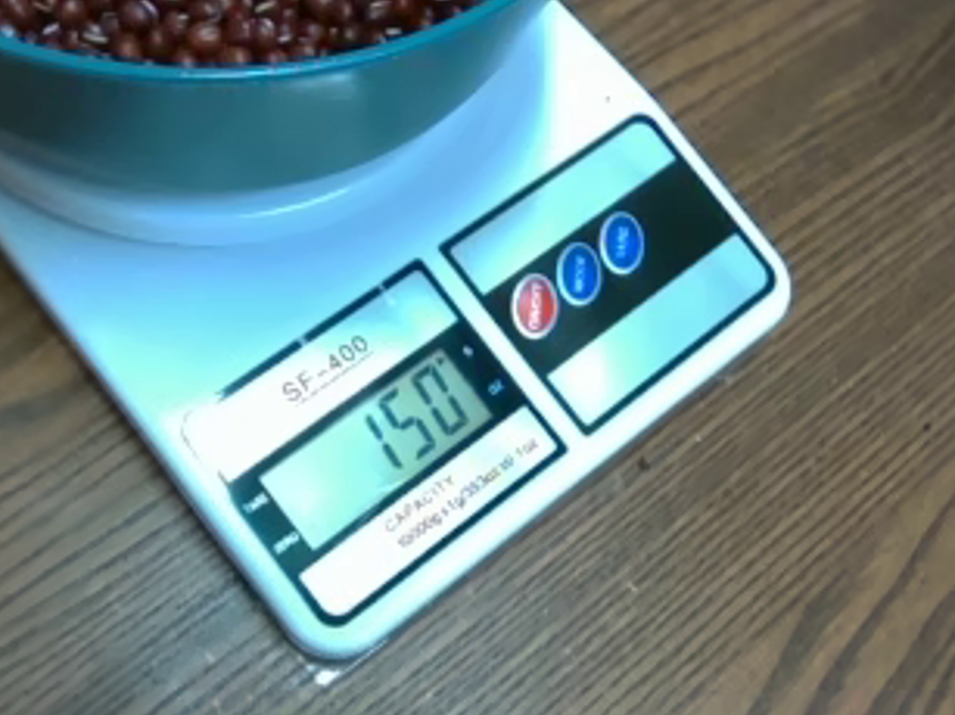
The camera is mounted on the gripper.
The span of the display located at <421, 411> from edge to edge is 2 cm.
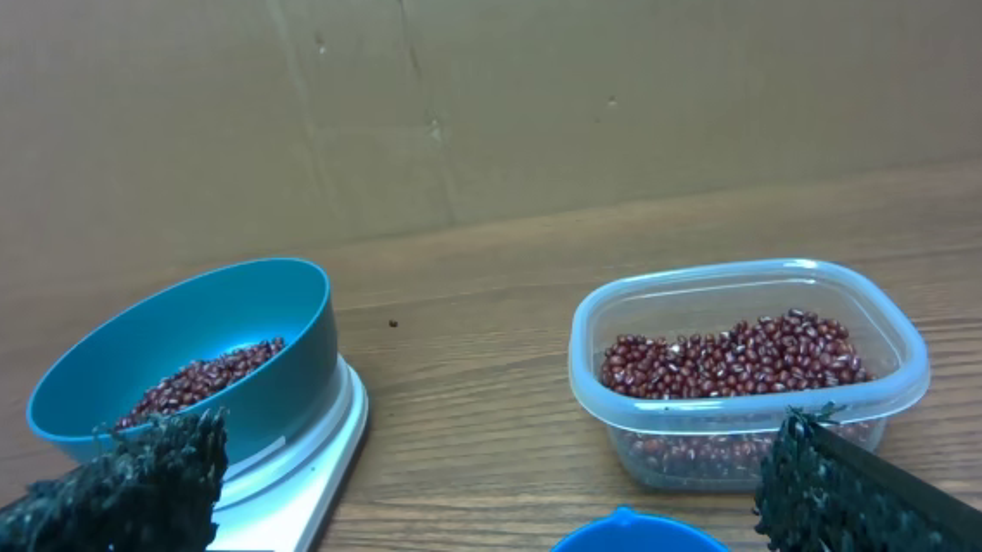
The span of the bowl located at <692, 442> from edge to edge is 15 cm.
